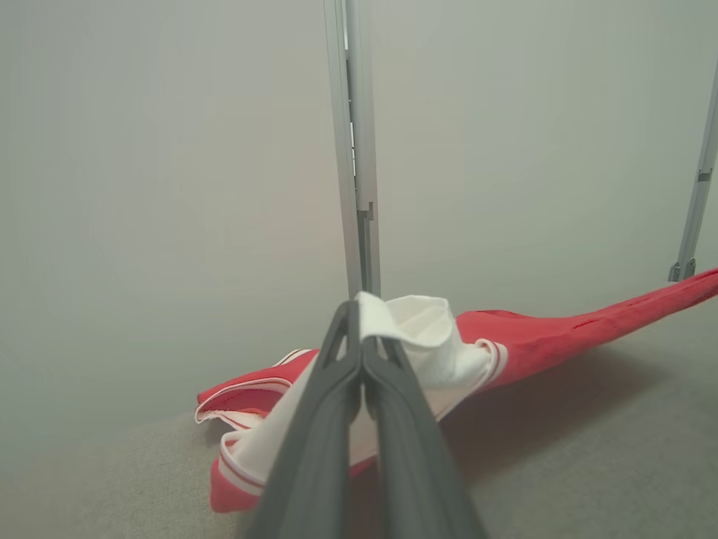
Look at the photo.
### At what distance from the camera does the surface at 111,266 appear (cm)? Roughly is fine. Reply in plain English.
The camera is separated from the surface at 111,266 by 55 cm.

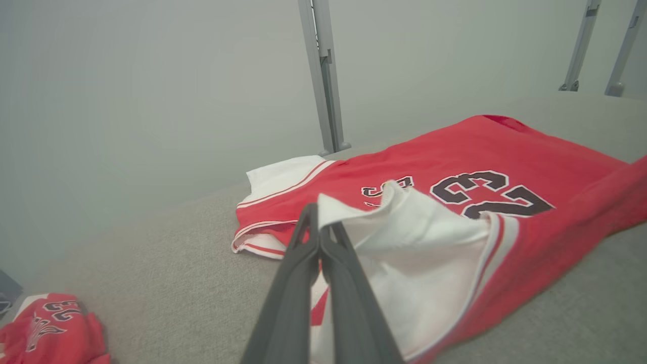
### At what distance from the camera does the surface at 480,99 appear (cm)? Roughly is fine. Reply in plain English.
The camera is separated from the surface at 480,99 by 83 cm.

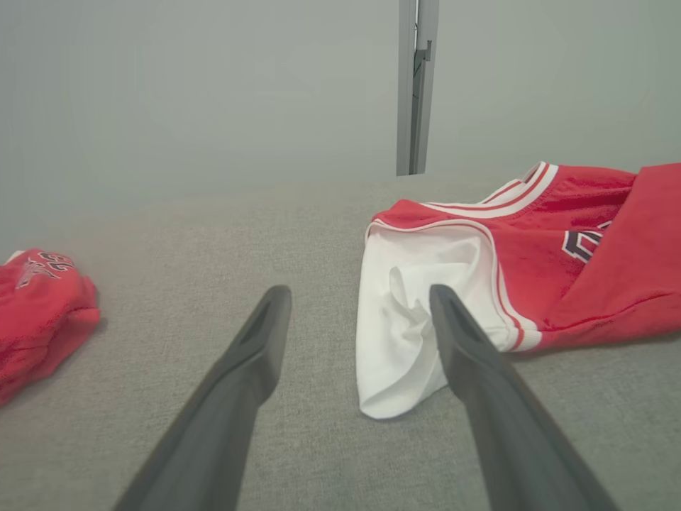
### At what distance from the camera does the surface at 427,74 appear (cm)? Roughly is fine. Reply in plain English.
The camera is separated from the surface at 427,74 by 67 cm.

